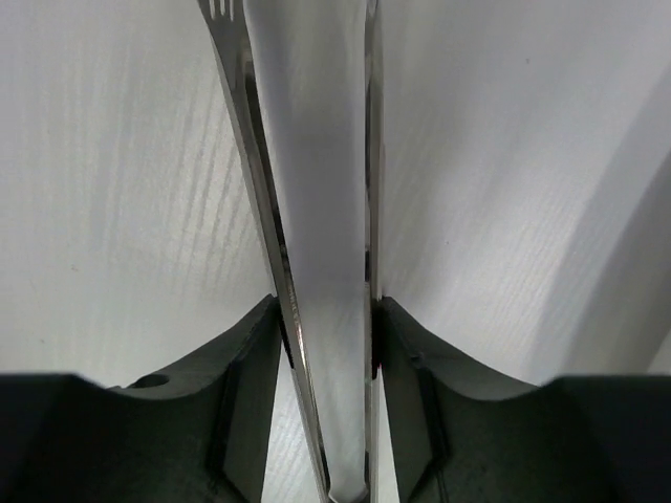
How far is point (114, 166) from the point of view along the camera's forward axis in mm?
130

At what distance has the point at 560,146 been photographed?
126 millimetres

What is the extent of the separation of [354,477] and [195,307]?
113 mm

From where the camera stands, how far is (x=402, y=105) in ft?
0.40

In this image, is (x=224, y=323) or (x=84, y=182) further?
(x=224, y=323)

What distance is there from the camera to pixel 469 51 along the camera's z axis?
11.5cm

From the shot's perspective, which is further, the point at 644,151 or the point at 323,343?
the point at 323,343

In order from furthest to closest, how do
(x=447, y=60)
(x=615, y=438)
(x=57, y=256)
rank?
(x=57, y=256) > (x=447, y=60) > (x=615, y=438)

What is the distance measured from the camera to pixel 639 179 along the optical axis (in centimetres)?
13.0

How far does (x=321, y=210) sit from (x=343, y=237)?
1.2 cm

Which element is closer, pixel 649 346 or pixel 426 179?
pixel 426 179

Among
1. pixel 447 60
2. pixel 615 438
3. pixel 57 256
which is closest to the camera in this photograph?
pixel 615 438

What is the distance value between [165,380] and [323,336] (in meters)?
0.09

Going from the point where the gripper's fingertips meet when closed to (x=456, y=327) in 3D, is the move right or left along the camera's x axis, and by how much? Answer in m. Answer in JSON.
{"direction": "right", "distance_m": 0.047}

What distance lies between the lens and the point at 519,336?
6.15 inches

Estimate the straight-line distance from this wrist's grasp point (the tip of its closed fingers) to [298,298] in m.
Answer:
0.01

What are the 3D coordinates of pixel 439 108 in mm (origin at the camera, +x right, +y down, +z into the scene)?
(31, -44, 121)

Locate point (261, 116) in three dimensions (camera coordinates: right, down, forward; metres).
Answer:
(-0.023, -0.042, 0.123)

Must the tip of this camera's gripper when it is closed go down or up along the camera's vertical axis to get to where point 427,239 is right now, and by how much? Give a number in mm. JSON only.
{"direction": "up", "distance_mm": 25}

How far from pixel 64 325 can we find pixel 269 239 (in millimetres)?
91

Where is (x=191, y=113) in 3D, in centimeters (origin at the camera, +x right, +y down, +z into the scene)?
(-4.4, -4.3, 12.3)

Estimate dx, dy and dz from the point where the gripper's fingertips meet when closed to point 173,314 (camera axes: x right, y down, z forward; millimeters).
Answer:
(-60, 3, 5)

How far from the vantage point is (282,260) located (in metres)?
0.14

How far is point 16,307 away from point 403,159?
0.15m

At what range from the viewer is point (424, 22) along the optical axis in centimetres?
11.2

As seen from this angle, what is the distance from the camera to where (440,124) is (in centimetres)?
12.3

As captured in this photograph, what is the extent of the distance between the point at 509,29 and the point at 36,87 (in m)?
0.14
